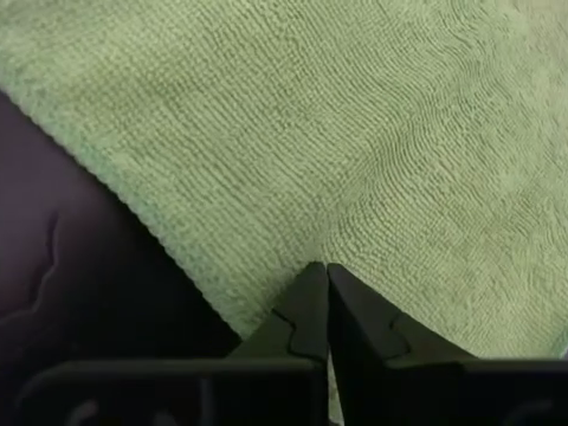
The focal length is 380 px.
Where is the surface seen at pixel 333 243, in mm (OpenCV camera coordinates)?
(14, 9, 112)

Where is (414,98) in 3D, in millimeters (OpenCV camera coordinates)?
(43, -38, 125)

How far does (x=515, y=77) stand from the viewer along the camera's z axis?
0.145 m

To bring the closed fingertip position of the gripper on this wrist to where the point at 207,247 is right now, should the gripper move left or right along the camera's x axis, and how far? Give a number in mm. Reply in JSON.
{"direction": "left", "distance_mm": 31}

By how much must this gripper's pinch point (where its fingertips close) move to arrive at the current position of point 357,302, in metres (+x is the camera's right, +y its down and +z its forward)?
(0.003, -0.002, -0.030)

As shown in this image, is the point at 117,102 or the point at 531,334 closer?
the point at 117,102

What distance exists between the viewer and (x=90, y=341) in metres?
0.086

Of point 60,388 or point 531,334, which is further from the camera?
point 531,334

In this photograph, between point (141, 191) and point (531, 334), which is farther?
point (531, 334)

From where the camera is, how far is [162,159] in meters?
0.093

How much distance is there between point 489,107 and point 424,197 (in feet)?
0.152

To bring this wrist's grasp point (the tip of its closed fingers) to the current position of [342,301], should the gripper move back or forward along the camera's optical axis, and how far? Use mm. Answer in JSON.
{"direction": "back", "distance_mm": 28}

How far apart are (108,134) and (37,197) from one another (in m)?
0.020

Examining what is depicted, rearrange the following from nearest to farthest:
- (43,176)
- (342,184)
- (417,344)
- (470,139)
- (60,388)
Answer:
(60,388)
(417,344)
(43,176)
(342,184)
(470,139)

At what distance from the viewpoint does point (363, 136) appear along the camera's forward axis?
0.380 ft

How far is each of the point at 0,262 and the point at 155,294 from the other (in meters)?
0.032

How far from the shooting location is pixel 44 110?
0.272ft

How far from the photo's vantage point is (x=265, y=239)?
10.1 centimetres

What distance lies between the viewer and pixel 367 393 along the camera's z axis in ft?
0.222

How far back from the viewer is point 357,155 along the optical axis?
0.114 m

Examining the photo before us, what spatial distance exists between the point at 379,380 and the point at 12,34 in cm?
9.9

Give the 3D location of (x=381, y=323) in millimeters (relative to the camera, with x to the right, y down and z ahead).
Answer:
(18, 20, 69)

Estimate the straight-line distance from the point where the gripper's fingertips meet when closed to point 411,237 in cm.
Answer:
3.5

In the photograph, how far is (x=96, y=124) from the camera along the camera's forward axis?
0.087 m

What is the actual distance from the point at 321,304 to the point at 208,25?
7.5cm

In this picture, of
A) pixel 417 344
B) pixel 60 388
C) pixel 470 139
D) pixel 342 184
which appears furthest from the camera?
pixel 470 139
